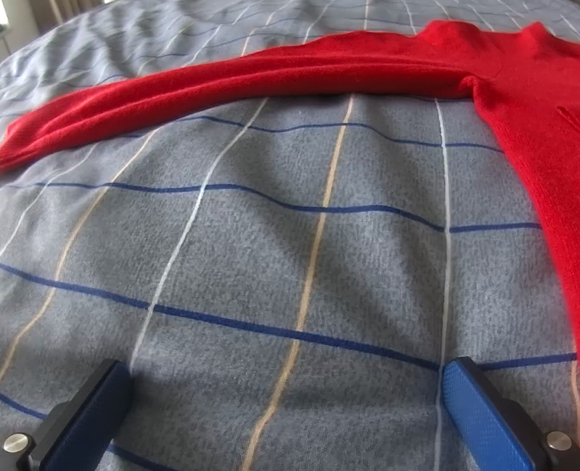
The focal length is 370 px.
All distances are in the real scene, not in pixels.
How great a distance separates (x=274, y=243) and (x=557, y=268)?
101mm

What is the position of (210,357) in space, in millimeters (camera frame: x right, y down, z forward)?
(-23, 35, 99)

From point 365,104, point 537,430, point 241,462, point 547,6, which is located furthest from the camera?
point 547,6

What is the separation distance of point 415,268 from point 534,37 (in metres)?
0.35

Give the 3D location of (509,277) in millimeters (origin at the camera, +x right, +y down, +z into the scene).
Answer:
(71, 12, 104)

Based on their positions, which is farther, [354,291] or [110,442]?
[354,291]

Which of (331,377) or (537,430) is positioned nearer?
(537,430)

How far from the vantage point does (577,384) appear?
7.7cm

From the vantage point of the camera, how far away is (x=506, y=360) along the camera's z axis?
86 millimetres

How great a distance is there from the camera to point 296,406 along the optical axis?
0.288 feet

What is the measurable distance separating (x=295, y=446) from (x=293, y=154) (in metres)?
0.12

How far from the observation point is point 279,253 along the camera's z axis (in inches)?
4.75

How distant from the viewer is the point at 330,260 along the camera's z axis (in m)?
0.12

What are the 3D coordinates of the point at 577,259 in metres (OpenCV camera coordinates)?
(0.101, 0.006, 0.100)

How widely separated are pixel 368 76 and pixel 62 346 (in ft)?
0.65

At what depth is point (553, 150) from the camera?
14.5cm

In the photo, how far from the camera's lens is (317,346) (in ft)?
0.32

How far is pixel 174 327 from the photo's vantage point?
107 mm

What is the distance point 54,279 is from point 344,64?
18.4 centimetres

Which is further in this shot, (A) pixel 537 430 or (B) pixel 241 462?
(B) pixel 241 462

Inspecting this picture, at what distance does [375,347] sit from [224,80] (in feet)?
0.55

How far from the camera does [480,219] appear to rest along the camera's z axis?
12.3 centimetres

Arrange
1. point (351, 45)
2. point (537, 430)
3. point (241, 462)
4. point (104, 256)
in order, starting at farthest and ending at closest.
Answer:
point (351, 45) > point (104, 256) > point (241, 462) > point (537, 430)
